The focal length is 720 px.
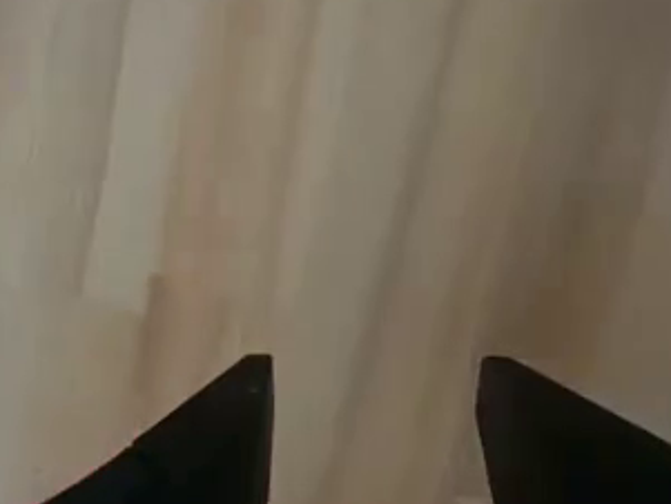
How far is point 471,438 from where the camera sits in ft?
0.562

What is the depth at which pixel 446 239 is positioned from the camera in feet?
0.567

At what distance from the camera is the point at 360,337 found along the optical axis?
0.181 m

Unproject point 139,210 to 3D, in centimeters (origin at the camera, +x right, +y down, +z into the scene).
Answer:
(-5.5, -1.2, 20.2)

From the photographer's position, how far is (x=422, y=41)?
0.571ft

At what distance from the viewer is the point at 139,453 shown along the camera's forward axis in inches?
2.81

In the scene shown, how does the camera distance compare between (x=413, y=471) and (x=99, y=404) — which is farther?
(x=99, y=404)

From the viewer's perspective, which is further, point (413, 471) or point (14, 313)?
point (14, 313)

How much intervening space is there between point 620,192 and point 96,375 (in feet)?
0.490

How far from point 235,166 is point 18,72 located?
0.080 meters

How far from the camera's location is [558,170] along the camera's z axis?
0.537 feet

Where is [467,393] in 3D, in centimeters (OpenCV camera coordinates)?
(3.1, 3.4, 17.2)

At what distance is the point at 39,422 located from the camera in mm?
216

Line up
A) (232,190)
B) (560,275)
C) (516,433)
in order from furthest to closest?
(232,190), (560,275), (516,433)

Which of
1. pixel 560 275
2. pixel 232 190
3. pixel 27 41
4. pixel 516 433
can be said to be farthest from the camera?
pixel 27 41

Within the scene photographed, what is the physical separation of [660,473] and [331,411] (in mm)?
120

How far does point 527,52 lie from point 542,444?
0.108m

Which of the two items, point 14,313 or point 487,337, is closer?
point 487,337

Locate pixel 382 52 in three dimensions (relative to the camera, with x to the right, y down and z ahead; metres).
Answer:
(0.011, -0.049, 0.177)

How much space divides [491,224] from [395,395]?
48 mm

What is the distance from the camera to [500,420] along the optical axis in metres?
0.097

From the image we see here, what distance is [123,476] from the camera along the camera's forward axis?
6.6 cm
